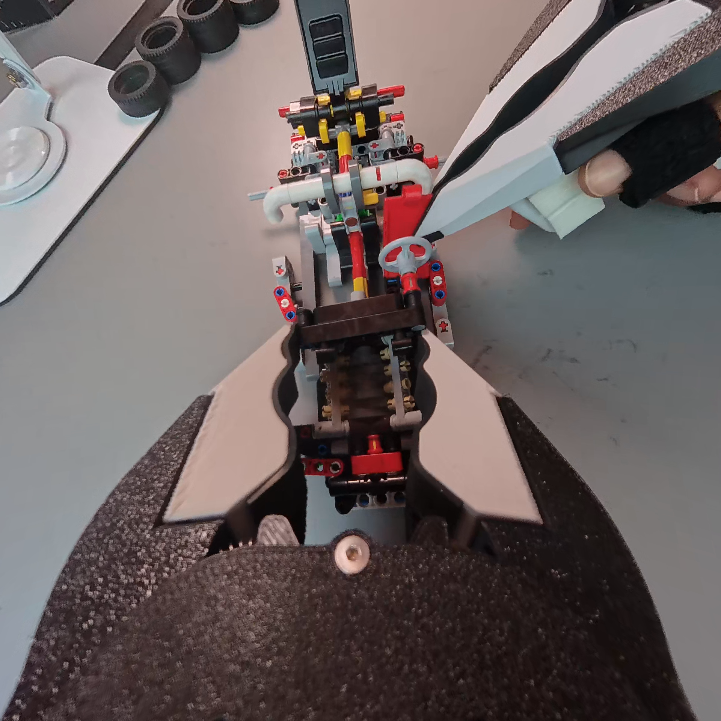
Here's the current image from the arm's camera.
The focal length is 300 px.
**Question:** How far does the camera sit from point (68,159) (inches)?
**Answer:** 9.7 in

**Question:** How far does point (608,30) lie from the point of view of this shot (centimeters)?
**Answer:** 10.8 cm

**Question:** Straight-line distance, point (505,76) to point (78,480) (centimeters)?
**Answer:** 30.5 cm

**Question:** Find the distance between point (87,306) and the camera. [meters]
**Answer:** 0.212 m

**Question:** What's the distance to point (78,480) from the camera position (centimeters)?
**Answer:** 18.0 cm

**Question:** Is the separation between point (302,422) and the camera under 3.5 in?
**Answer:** no

